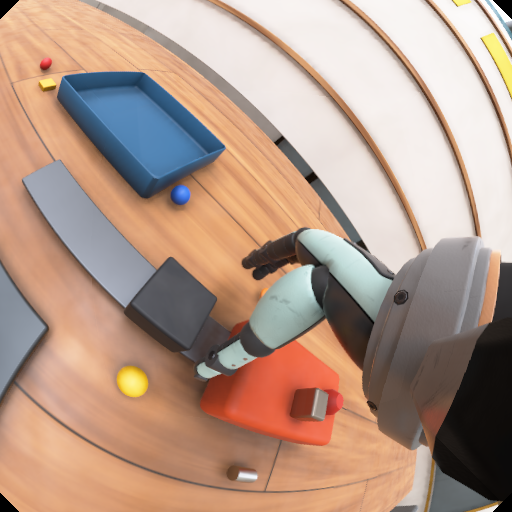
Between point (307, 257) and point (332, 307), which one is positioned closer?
point (332, 307)

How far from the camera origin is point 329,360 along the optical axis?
0.289 m

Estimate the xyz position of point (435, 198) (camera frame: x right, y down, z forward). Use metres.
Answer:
(0.740, -0.237, 0.620)

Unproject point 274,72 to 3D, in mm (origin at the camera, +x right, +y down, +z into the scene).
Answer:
(66, -654, 545)

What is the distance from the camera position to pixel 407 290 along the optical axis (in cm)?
4.0

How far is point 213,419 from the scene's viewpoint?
0.135 meters

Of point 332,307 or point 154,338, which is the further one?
point 154,338

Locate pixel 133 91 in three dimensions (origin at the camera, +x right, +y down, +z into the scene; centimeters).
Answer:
(-20.3, -27.3, 23.0)

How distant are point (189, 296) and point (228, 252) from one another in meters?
0.106

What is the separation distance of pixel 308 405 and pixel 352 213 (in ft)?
2.671

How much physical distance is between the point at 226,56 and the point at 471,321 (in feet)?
3.063

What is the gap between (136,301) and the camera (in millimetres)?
111

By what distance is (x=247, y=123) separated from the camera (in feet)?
1.696

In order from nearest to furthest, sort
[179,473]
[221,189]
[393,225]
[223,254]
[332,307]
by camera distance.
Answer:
[332,307] < [179,473] < [223,254] < [221,189] < [393,225]

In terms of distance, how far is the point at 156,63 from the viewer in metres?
0.334

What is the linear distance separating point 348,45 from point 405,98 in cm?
27.1

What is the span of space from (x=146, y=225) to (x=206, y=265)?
0.237 feet

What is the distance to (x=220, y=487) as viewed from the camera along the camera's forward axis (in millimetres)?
98

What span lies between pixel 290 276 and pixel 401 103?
0.833 metres

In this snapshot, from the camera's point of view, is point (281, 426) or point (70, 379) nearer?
point (70, 379)

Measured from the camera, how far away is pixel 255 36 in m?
0.461

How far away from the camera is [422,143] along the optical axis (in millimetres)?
525

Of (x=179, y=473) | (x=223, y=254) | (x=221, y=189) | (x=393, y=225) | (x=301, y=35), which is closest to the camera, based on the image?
(x=179, y=473)
